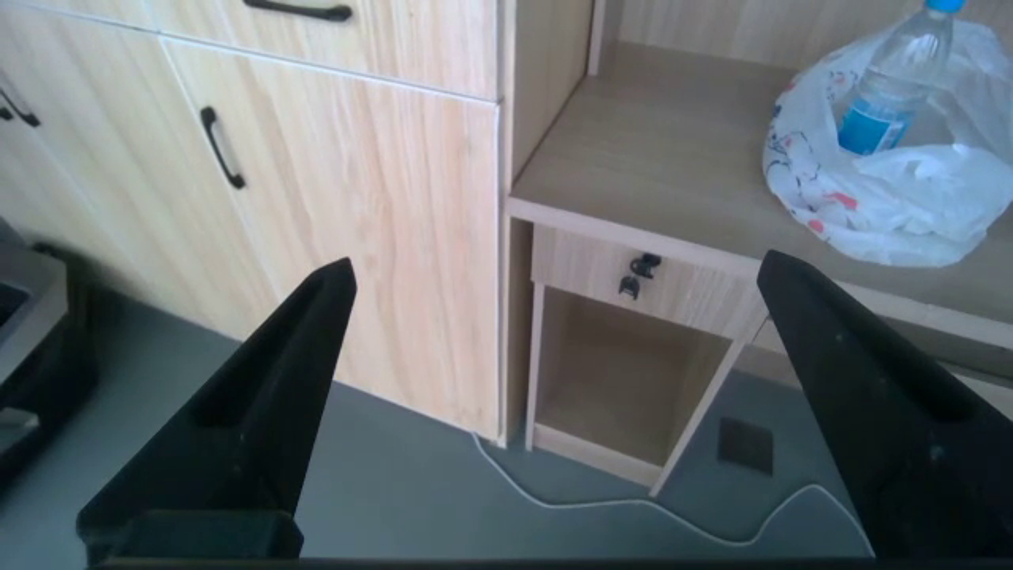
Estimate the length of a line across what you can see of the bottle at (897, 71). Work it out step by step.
Actual span ≈ 6.4 cm
Edge pixels: (872, 57), (931, 90)
Apparent span = √((931 − 872)² + (90 − 57)²) = 68 px
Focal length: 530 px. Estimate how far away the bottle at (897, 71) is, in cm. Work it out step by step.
Depth = focal length × actual span / apparent span = 530 × 6.4 / 68 = 49.9 cm
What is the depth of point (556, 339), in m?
0.906
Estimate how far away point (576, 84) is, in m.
0.745
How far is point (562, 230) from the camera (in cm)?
61.2
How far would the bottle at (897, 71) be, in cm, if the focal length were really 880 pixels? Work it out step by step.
Depth = focal length × actual span / apparent span = 880 × 6.4 / 68 = 82.8 cm
